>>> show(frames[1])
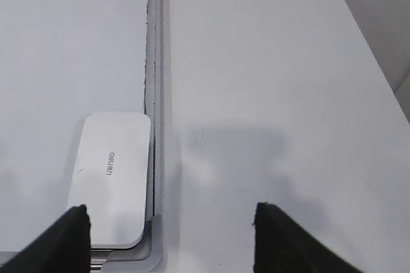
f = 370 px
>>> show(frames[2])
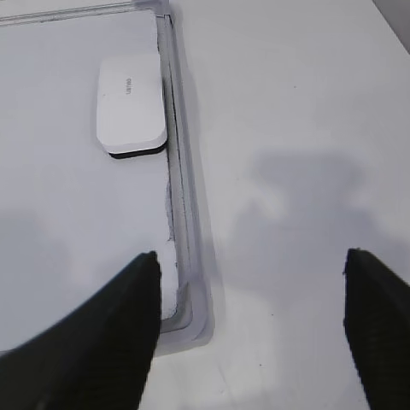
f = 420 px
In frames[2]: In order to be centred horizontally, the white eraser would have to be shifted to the right.
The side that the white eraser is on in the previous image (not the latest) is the left.
